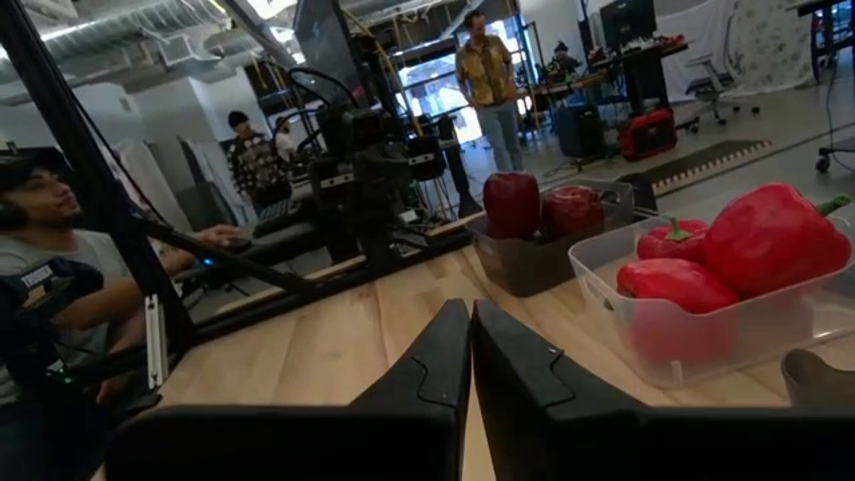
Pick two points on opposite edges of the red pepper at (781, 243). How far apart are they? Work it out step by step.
Actual size: about 7.1 cm
Edge pixels: (763, 187), (795, 283)
Apparent size = sqrt((795 - 763)^2 + (283 - 187)^2) = 101 px
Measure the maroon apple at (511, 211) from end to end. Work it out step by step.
Actual size: about 7.8 cm
Edge pixels: (511, 173), (511, 237)
Apparent size = 237 - 173 = 64 px
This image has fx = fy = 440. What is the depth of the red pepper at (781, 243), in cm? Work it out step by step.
Distance from the camera = focal length * actual size / apparent size = 440 * 7.1 / 101 = 30.9 cm
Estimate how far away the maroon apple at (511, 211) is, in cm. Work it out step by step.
Distance from the camera = focal length * actual size / apparent size = 440 * 7.8 / 64 = 53.6 cm
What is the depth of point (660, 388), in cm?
32.6
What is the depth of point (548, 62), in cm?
531.5
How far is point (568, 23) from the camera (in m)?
5.18
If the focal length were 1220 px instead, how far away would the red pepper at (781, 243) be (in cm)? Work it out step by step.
Distance from the camera = focal length * actual size / apparent size = 1220 * 7.1 / 101 = 85.8 cm
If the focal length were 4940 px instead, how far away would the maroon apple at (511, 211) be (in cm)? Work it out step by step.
Distance from the camera = focal length * actual size / apparent size = 4940 * 7.8 / 64 = 602.1 cm
